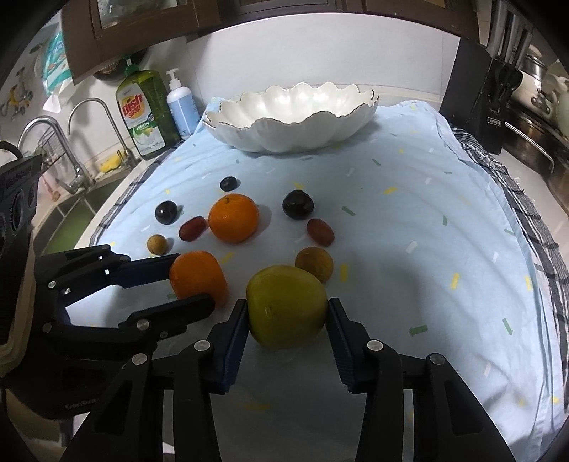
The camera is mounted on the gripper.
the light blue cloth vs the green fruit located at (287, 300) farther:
The light blue cloth.
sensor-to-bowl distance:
22 cm.
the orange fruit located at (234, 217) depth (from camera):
18 cm.
